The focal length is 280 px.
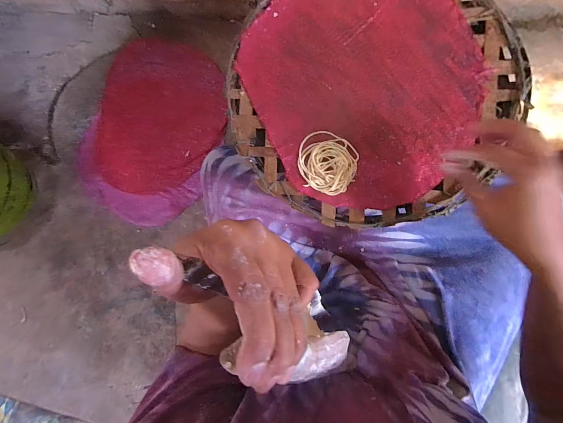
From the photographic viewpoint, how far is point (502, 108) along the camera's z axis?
384 millimetres

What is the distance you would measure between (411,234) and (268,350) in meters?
0.401

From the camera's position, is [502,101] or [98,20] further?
[98,20]

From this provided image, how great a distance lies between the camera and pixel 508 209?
0.260 meters

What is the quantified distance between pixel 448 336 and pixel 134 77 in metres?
0.922

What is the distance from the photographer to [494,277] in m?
0.415

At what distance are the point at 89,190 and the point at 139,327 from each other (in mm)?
349

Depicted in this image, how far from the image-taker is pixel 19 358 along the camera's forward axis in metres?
0.638

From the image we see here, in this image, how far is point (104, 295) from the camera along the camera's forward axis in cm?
65.3

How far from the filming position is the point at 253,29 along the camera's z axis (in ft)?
1.372

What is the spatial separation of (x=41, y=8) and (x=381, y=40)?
99.7 cm

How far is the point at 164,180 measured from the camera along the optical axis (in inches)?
27.19

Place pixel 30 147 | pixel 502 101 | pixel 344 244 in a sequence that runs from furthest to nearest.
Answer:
pixel 30 147
pixel 344 244
pixel 502 101

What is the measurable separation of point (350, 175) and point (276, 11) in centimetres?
27.8

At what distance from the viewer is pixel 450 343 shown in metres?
0.408

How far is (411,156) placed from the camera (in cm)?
38.1

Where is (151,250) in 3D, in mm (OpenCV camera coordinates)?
(-56, 17, 119)

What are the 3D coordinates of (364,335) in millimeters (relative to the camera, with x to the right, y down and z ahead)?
(115, 173, 389)

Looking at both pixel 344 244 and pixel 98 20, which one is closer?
pixel 344 244

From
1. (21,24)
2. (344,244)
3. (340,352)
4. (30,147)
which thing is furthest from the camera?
(21,24)

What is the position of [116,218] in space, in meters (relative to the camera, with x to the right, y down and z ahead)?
(-0.410, 0.017, 0.694)

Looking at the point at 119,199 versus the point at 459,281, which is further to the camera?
the point at 119,199

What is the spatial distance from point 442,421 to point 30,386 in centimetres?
83.5
